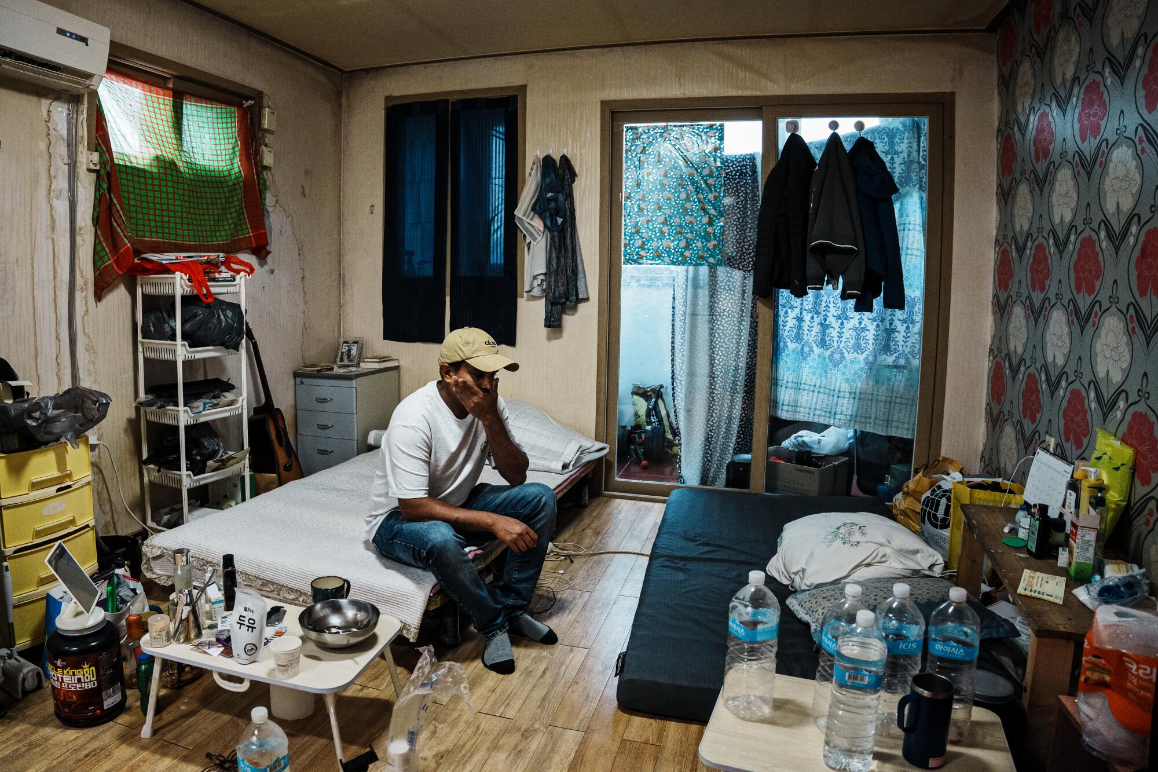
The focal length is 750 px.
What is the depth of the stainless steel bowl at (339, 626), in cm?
205.7
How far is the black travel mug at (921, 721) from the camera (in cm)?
133.9
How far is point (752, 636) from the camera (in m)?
1.596
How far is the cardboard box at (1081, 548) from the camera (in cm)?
199.5
